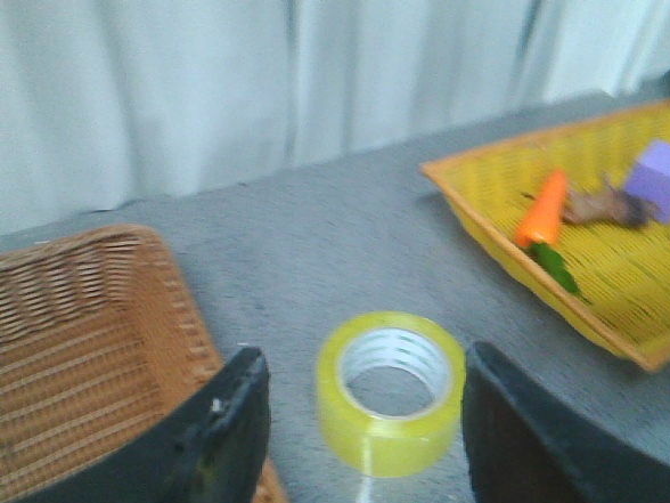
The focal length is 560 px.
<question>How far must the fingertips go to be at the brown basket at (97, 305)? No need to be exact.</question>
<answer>About 40 centimeters.</answer>
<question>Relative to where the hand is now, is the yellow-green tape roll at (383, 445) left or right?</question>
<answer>Right, no doubt.</answer>
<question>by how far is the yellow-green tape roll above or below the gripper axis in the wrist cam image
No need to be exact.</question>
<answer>Around 18 centimeters down, I think.</answer>
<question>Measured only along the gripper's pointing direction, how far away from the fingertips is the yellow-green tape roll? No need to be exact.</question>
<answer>20 centimeters forward.</answer>
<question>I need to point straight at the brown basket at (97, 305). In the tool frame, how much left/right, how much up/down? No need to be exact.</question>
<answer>Go 21 centimeters left and 13 centimeters down.</answer>
